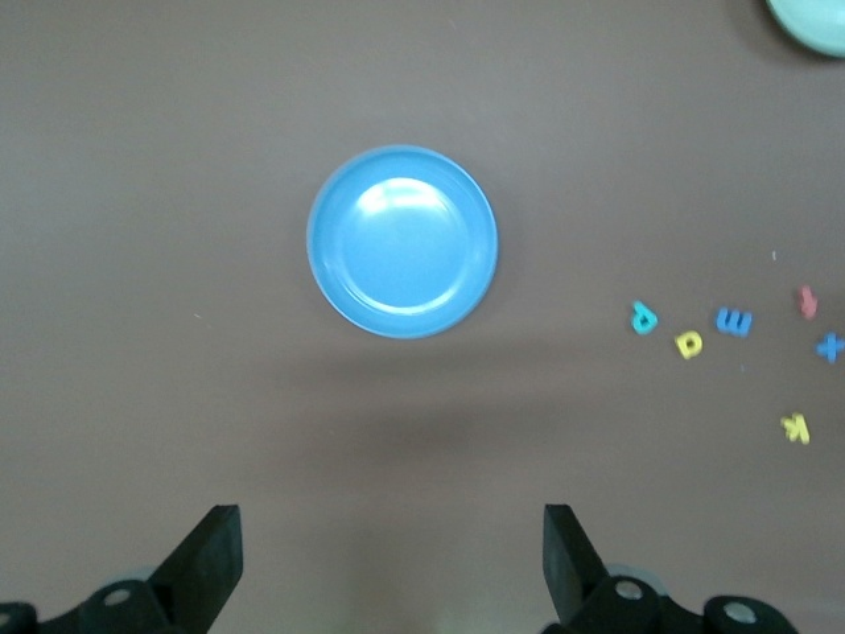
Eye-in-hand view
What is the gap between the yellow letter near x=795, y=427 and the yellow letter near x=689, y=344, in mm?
130
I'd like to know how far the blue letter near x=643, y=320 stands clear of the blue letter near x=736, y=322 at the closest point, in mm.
65
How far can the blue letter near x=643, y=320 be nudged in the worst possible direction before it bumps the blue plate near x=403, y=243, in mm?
158
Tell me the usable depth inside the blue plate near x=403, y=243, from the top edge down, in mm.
19
